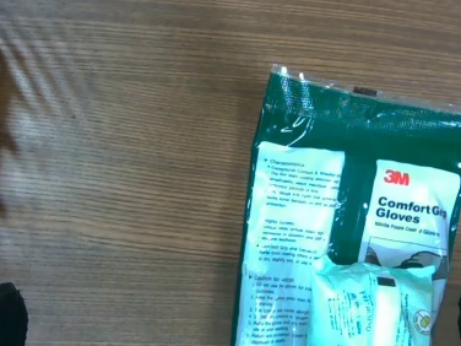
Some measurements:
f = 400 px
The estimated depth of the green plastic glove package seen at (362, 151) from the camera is 23.5 cm.
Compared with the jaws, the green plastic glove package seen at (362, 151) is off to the right.
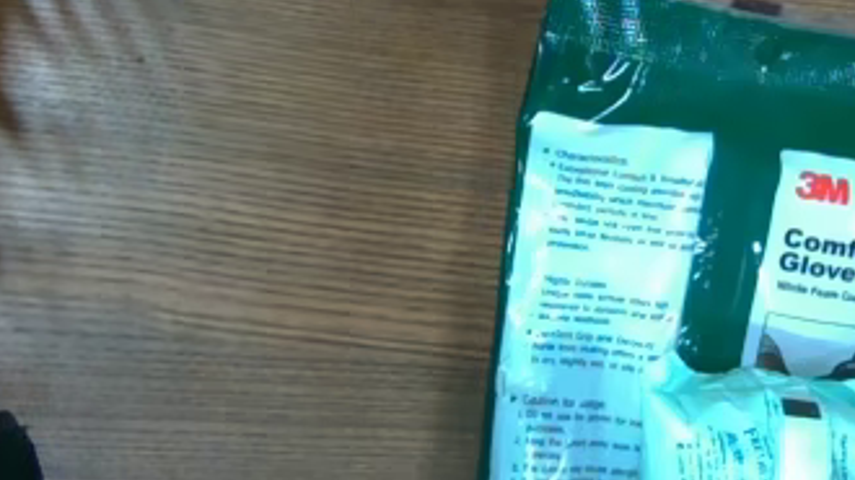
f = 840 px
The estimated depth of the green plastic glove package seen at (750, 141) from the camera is 23.5 cm.
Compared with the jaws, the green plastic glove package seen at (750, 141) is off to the right.
